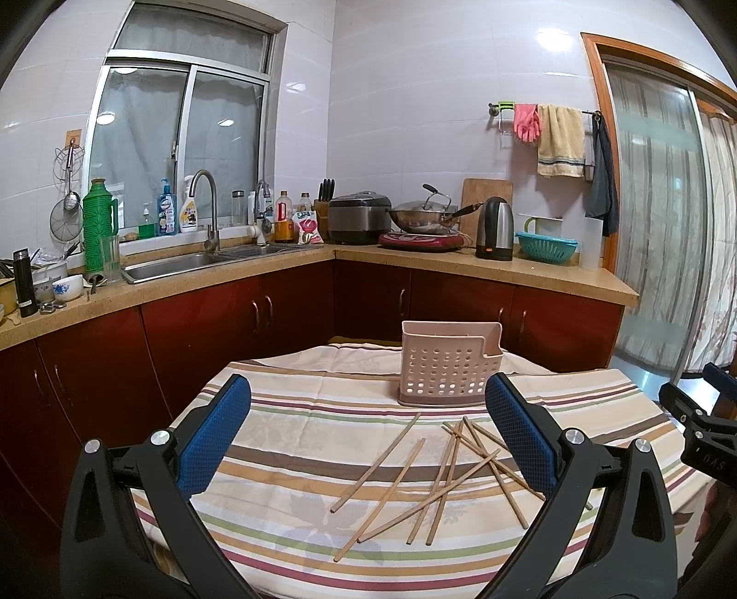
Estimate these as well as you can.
**Question:** How much distance separates the camera from the pale pink perforated utensil holder at (449,364) in cm? Leave out the unit.
**Answer:** 45.9

**Question:** The striped tablecloth at (286,429) vs the teal colander at (546,247), which is nearer the lens?
**Answer:** striped tablecloth

**Question:** Range to the kettle at (495,228) in cm? Leave out the unit.
**Answer:** 92.6

